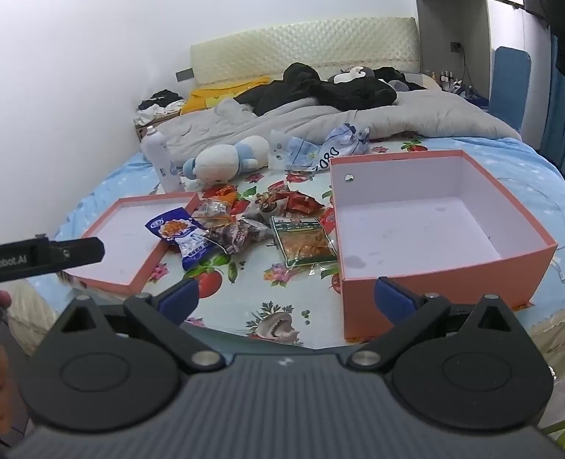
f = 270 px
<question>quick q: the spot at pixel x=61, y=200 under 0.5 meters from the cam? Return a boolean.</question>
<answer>false</answer>
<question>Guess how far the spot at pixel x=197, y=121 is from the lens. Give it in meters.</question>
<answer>Close to 1.29 meters.</answer>
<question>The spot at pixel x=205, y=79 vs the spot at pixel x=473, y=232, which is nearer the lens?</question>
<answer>The spot at pixel x=473, y=232.</answer>
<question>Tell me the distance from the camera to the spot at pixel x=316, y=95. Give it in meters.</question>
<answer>Around 1.01 meters.</answer>
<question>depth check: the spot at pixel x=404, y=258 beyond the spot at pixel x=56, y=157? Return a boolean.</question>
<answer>false</answer>
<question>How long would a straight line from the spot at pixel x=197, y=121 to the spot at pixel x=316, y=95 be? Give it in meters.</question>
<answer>Approximately 0.65 meters.</answer>
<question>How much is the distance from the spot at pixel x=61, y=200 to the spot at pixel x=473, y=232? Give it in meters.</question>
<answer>My estimate is 1.85 meters.</answer>
